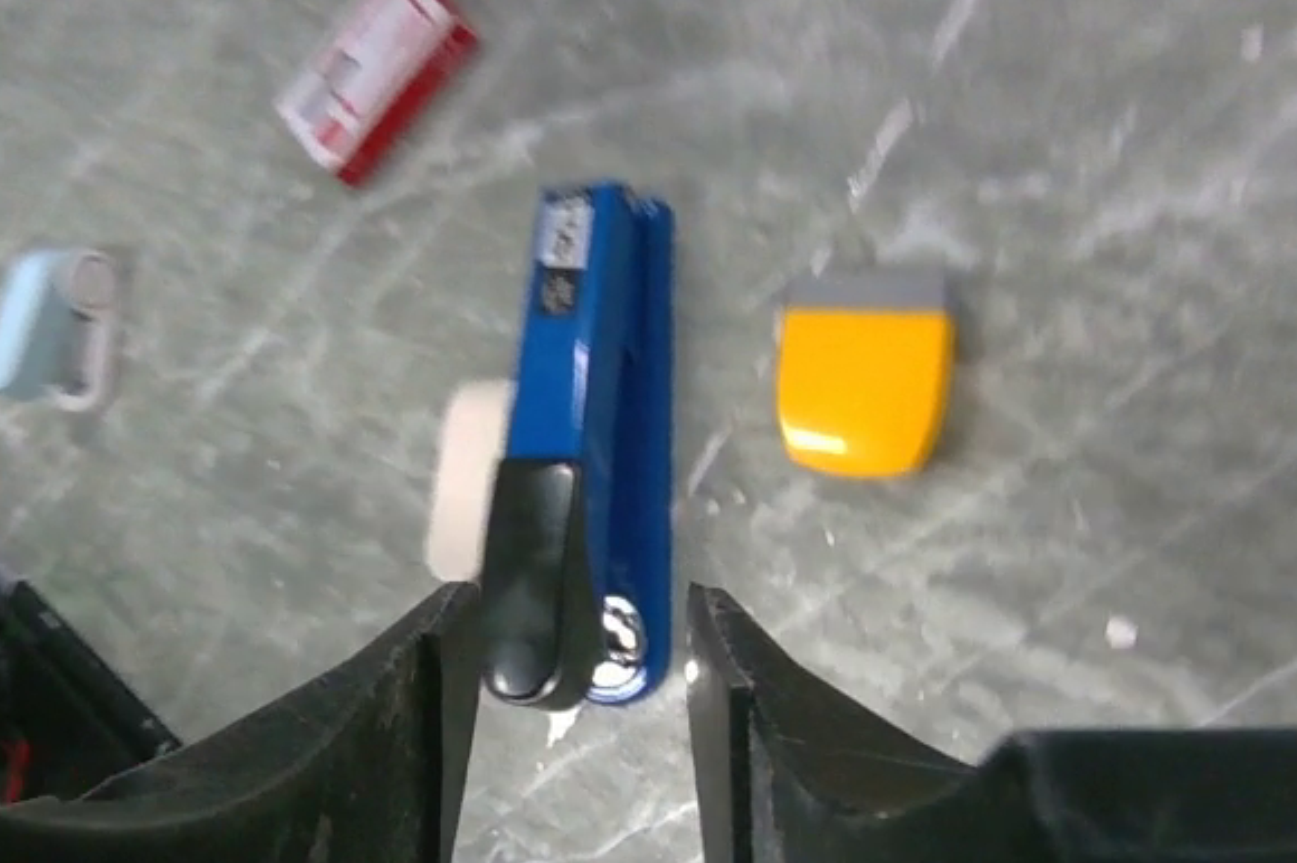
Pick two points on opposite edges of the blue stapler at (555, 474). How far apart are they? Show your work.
Real size ~ 14.3 cm
Endpoints: (555, 188), (555, 707)
Size in the image = 707 - 188 = 519 px
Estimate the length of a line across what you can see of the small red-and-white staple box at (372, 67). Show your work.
Real size ~ 4.0 cm
Endpoints: (334, 35), (422, 109)
Size in the image = sqrt((422 - 334)**2 + (109 - 35)**2) = 115 px
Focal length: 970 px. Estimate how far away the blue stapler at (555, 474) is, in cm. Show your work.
Depth = focal length * real size / size in the image = 970 * 14.3 / 519 = 26.7 cm
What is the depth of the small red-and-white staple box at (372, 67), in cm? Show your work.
Depth = focal length * real size / size in the image = 970 * 4.0 / 115 = 33.7 cm
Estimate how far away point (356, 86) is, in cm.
33.1
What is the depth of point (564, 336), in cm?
26.0
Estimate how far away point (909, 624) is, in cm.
26.1
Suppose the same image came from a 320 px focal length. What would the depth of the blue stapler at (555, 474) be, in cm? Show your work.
Depth = focal length * real size / size in the image = 320 * 14.3 / 519 = 8.8 cm
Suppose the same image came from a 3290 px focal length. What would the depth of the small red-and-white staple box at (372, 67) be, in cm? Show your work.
Depth = focal length * real size / size in the image = 3290 * 4.0 / 115 = 114.4 cm
